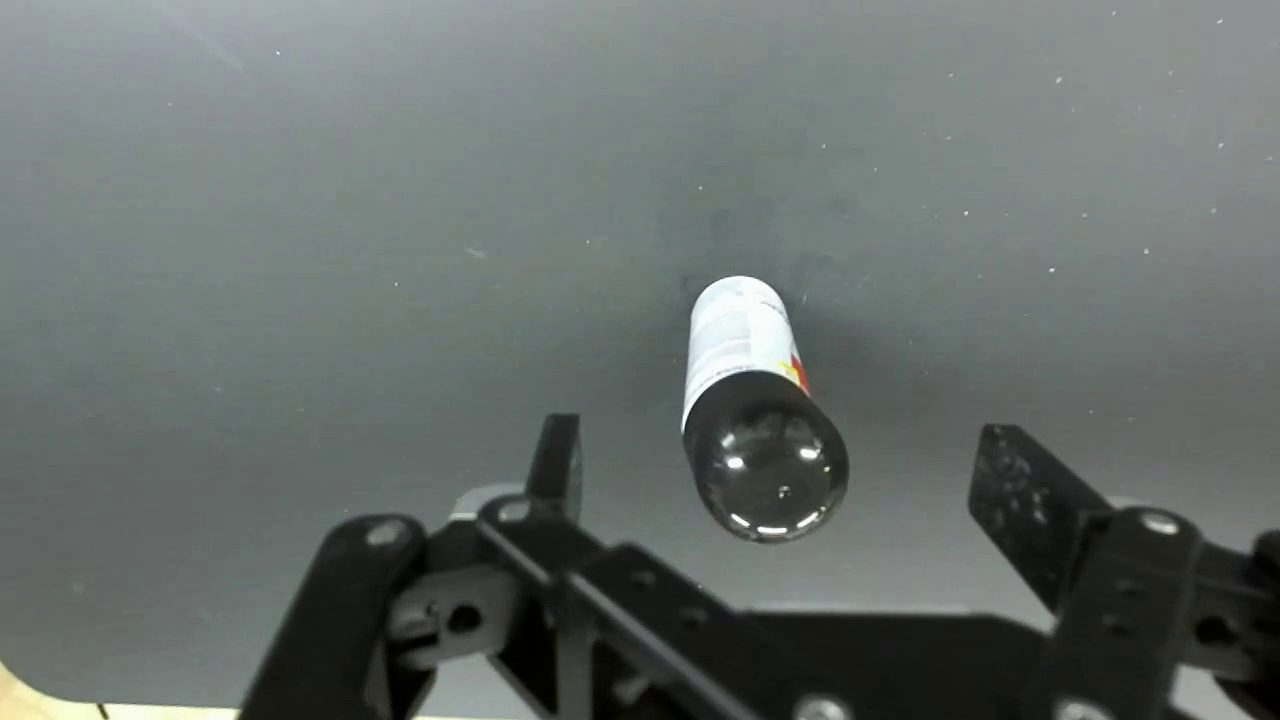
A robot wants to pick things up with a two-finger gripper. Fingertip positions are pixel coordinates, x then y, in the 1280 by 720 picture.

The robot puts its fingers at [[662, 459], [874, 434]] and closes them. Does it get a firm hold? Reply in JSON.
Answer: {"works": true}

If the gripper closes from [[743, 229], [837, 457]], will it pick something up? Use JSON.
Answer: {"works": false, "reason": "finger_hits_object"}

